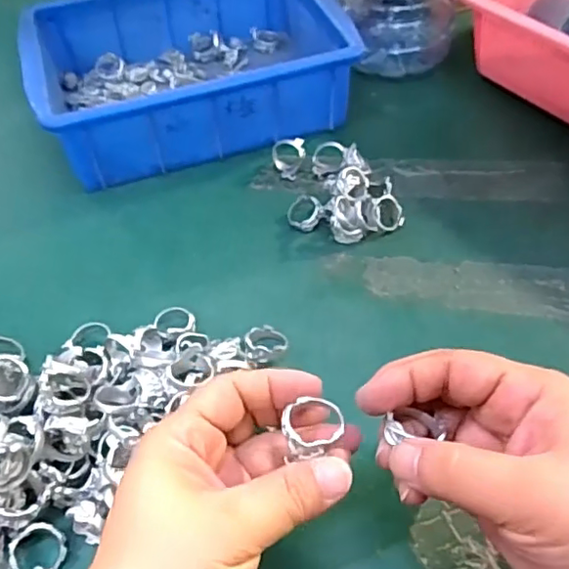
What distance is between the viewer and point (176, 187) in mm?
464

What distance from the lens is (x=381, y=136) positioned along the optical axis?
49.2cm

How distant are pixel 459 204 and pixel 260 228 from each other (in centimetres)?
14.5

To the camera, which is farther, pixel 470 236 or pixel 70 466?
pixel 470 236

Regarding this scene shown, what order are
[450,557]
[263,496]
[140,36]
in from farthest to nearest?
[140,36]
[450,557]
[263,496]

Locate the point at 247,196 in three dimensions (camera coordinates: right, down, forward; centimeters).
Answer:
(-2.8, -6.7, 45.4)

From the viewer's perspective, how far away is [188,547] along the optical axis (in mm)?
203

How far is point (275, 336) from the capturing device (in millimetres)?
364

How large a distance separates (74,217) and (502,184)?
0.32 metres

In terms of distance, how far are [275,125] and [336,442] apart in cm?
29.6

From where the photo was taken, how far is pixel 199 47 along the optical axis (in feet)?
1.83

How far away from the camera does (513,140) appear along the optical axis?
48.6cm

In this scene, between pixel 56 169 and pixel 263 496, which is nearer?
pixel 263 496

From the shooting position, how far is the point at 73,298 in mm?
400

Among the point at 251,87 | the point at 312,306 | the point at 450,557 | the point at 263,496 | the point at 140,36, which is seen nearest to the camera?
the point at 263,496

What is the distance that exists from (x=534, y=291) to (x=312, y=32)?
0.958 ft

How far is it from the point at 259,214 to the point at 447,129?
0.18m

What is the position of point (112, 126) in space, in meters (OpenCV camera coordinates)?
(-0.121, -0.111, 0.420)

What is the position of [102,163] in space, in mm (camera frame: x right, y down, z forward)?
(-135, -89, 441)

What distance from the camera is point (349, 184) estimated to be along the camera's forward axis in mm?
425

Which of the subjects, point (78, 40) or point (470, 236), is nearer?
point (470, 236)

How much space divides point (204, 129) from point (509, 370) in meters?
0.31

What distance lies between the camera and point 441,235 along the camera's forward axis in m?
0.41
